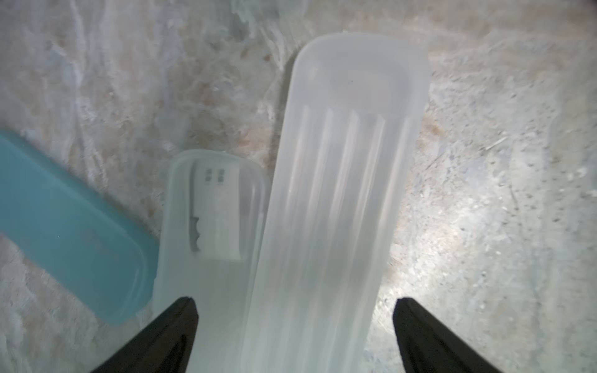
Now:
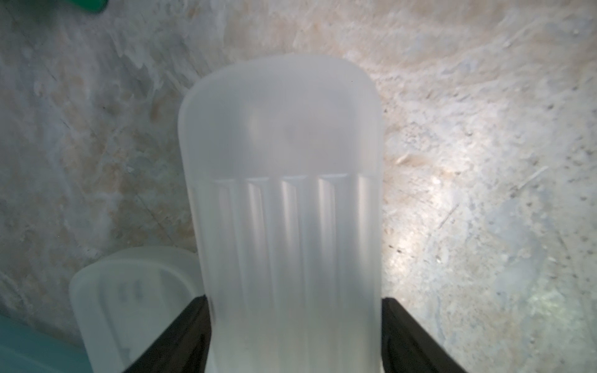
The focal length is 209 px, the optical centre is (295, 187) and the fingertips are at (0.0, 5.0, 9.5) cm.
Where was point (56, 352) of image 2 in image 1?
[115, 217]
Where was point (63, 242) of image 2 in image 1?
[149, 133]
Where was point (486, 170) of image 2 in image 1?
[465, 132]
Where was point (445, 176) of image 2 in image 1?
[435, 132]
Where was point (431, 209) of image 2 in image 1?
[422, 154]
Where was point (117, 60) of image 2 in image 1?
[230, 15]
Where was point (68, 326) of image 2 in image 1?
[129, 202]
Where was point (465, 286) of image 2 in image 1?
[438, 219]
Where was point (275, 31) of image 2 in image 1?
[339, 15]
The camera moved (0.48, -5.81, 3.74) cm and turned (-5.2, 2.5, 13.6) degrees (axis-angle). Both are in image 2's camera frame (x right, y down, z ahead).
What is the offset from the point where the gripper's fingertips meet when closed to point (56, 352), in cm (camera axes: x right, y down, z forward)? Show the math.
Match in image 1: (115, 217)
Lens distortion: small
With the camera's turn undone = (115, 217) rotated by (5.2, -2.5, -13.6) degrees = (112, 242)
Shift in y = 242 - 352 = -110 px
Pixels from centre = 242 - 187 = 55 px
Depth = (focal length * move down - pixels from centre * move ahead) / shift = (209 * (-5.81) - 55 * 3.74) / (-110) = (-1214.29 - 205.7) / (-110) = -1419.99 / (-110) = 12.9 cm
Right of the camera ≈ -14.9 cm
Down from the camera ≈ 9.6 cm
Offset = (right, down, depth) - fingertips = (-14.9, 9.6, 12.9) - (0.0, 5.0, 9.5) = (-14.9, 4.6, 3.4) cm
Between the fingers? no
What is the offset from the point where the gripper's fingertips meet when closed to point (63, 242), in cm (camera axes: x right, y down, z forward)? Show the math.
Match in image 1: (149, 133)
Lens distortion: small, but non-square pixels can throw off triangulation
Depth by eye ≈ 12.5 cm
Right of the camera ≈ -14.0 cm
Down from the camera ≈ 3.1 cm
Offset = (right, down, depth) - fingertips = (-14.0, 3.1, 12.5) - (0.0, 5.0, 9.5) = (-14.0, -1.9, 3.0) cm
Between the fingers? no
